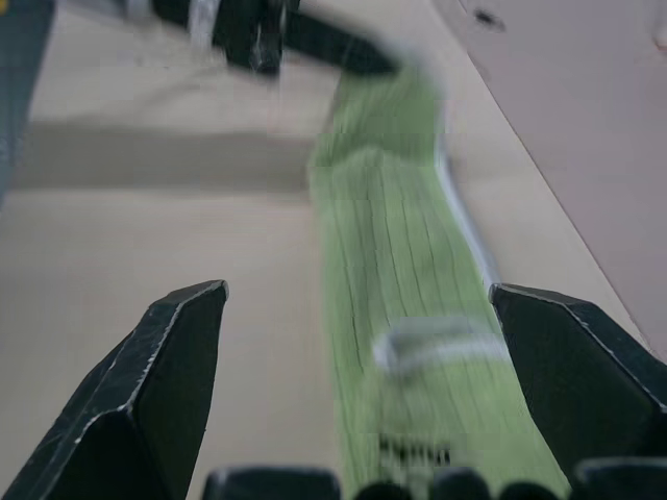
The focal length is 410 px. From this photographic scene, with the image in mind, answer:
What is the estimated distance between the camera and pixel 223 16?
0.234 metres

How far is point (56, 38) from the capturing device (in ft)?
1.152

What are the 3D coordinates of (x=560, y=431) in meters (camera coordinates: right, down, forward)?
(0.043, 0.034, 0.076)

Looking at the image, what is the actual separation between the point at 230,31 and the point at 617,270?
0.305 metres

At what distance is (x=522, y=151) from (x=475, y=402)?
22.8 centimetres

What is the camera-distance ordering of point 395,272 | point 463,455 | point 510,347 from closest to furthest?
1. point 510,347
2. point 463,455
3. point 395,272

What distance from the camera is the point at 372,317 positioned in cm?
24.1

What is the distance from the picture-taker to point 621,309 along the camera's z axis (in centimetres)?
27.5

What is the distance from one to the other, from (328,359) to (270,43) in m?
0.188

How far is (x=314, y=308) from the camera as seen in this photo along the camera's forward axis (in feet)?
0.789

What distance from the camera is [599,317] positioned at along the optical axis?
72 mm

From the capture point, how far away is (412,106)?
0.298 meters

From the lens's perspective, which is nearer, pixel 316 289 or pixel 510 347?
pixel 510 347

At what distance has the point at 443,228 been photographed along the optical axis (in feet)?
0.929

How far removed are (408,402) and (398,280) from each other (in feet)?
0.239

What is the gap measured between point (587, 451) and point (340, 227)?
21.3 centimetres

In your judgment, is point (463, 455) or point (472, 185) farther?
point (472, 185)

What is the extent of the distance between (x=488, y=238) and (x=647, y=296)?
118 millimetres

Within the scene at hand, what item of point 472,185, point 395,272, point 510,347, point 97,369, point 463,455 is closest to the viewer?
point 97,369

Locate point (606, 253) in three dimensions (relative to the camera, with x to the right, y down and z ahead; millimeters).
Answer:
(204, 4, 301)

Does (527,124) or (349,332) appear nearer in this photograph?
(349,332)

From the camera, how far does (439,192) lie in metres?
0.302

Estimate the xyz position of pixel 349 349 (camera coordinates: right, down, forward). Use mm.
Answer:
(12, 56, 229)
